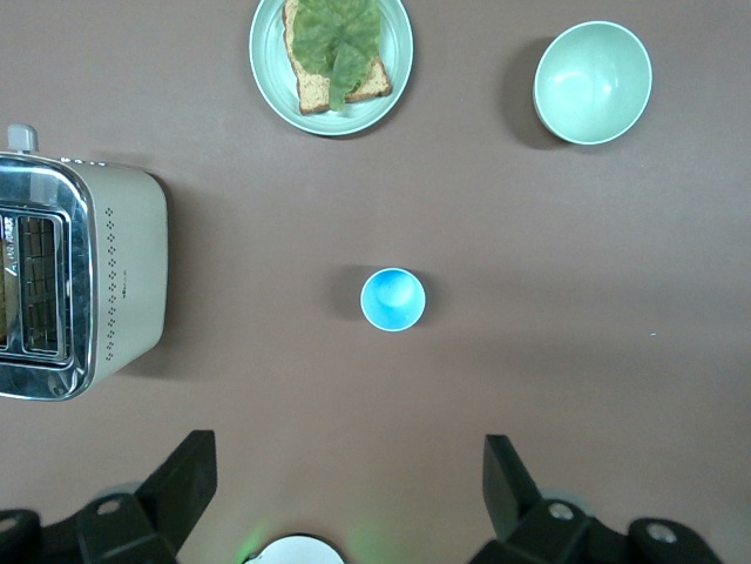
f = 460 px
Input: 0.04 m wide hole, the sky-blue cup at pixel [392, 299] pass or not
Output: no
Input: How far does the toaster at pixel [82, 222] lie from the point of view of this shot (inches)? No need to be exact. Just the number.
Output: 17
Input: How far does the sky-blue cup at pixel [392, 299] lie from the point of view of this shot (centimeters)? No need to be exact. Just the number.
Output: 62
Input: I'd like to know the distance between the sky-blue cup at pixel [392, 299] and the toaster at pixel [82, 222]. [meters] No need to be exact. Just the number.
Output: 0.37
